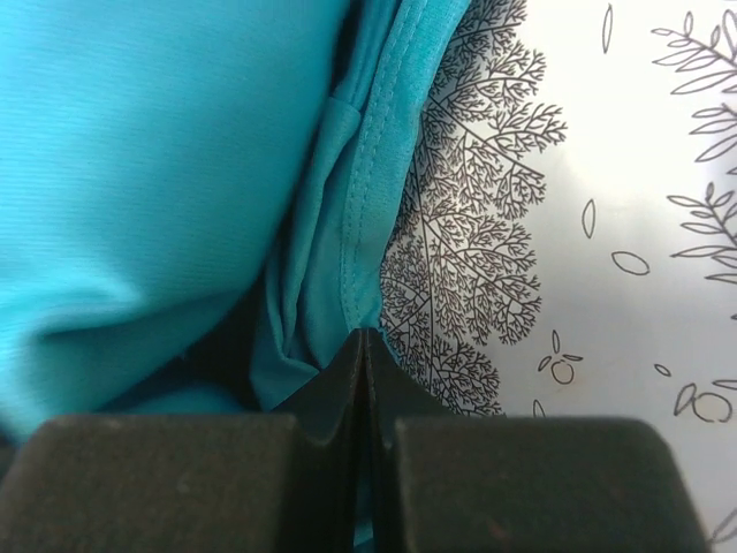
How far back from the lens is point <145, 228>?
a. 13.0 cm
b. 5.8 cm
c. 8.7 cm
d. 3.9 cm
c
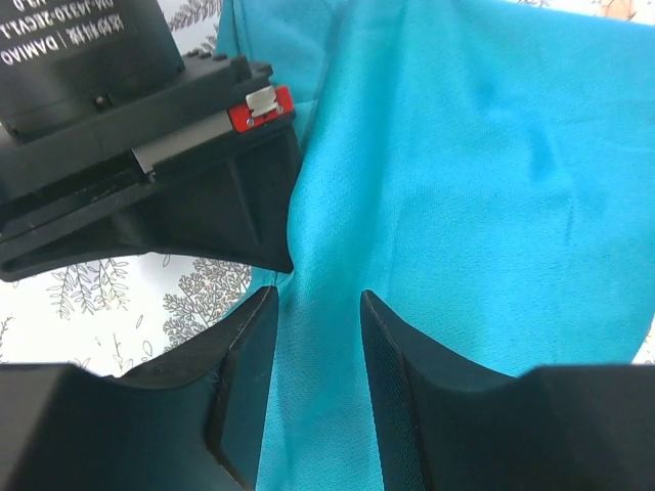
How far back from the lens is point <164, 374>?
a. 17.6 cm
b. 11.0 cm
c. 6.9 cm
c
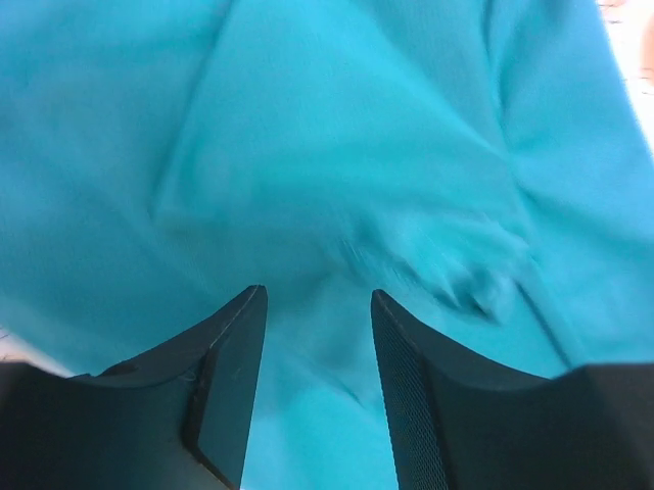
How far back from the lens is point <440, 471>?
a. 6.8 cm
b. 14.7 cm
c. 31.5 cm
a
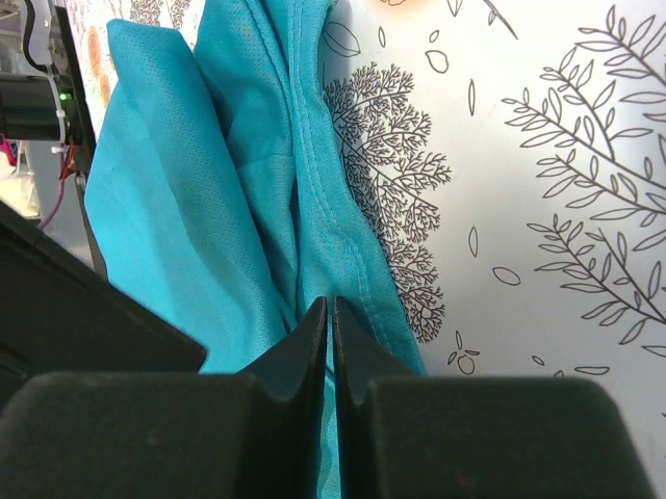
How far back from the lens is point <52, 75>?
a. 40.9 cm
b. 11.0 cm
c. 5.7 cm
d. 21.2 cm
a
